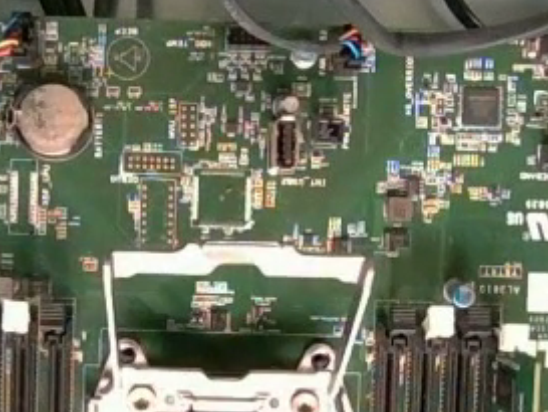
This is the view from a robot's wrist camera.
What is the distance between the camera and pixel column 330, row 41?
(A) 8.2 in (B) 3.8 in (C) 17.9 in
A
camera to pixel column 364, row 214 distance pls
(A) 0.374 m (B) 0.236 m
B
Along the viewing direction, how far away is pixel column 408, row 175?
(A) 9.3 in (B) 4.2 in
A
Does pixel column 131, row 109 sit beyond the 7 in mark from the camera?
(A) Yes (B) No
A
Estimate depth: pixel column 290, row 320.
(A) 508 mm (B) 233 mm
B
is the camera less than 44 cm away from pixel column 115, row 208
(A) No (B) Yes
B
